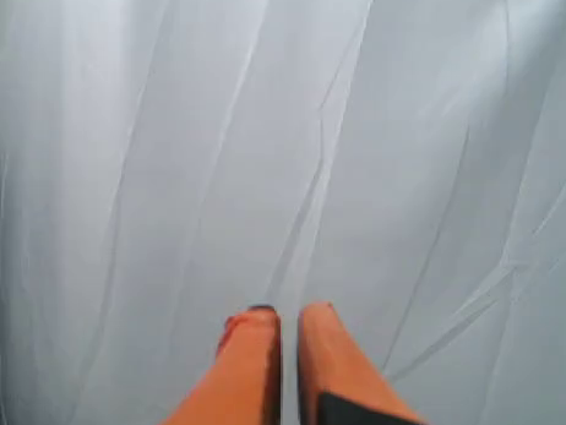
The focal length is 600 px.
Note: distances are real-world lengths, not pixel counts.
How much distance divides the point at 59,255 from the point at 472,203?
517 millimetres

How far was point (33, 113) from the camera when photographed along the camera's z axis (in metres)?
0.747

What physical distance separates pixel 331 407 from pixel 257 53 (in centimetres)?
71.0

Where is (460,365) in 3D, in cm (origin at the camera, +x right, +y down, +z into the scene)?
(22.3, 19.3, 77.2)

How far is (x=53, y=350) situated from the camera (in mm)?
753

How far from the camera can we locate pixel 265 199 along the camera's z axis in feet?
2.486

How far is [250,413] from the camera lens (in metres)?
0.079

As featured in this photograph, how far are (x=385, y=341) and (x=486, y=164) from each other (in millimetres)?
257

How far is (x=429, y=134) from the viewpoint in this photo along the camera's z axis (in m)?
0.761

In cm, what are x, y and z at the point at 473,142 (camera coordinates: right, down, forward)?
(24.1, -8.8, 76.1)

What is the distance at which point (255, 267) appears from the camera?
75.9cm

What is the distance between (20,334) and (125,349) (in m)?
0.133

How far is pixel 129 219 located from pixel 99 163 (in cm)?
7.9

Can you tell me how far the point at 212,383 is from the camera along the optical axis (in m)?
0.087

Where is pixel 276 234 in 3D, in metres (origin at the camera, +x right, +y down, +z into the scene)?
(-0.008, 0.028, 0.759)

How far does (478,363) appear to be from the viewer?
77.2cm

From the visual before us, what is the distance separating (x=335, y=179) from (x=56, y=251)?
355mm

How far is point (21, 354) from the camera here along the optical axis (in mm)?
759
